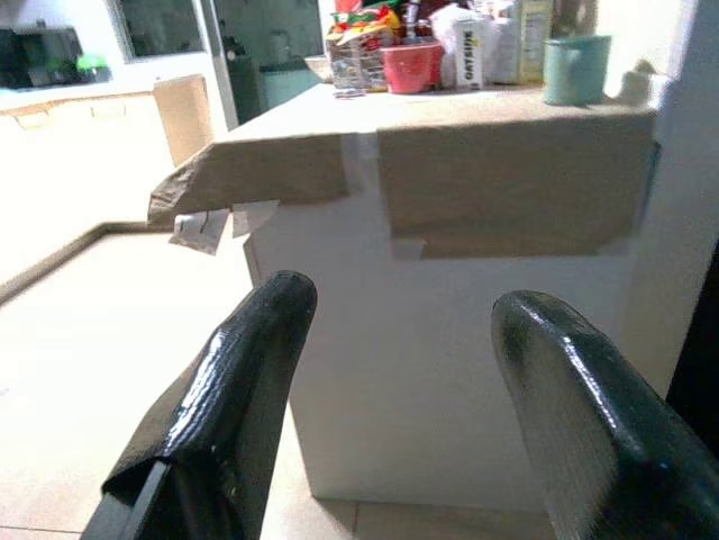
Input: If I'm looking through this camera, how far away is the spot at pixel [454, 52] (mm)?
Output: 802 millimetres.
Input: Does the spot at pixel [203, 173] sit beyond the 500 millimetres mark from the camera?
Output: Yes.
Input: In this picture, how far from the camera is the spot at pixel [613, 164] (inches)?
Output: 21.5 inches.
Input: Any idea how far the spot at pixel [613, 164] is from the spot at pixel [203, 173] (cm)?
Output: 51.4 centimetres.
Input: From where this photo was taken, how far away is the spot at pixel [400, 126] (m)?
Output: 0.560 metres.
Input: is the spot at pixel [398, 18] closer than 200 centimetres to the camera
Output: Yes.
